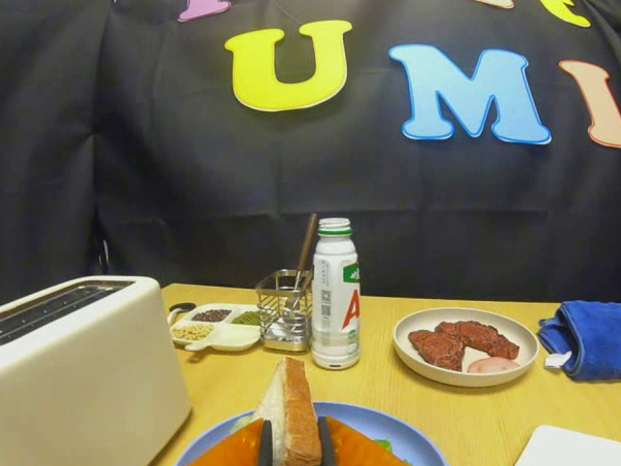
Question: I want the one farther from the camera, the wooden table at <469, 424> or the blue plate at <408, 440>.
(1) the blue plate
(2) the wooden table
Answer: (2) the wooden table

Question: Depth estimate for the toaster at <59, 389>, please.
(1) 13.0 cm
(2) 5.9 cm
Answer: (1) 13.0 cm

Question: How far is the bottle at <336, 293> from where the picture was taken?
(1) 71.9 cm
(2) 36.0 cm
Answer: (2) 36.0 cm

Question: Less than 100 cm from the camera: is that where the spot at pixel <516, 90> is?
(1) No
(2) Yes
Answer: (2) Yes

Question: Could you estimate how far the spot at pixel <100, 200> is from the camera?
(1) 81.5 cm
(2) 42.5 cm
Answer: (1) 81.5 cm

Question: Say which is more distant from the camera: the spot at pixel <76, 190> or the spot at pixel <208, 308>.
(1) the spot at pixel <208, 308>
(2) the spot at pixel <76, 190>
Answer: (2) the spot at pixel <76, 190>

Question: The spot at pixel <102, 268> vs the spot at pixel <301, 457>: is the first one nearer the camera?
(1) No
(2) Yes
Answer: (1) No

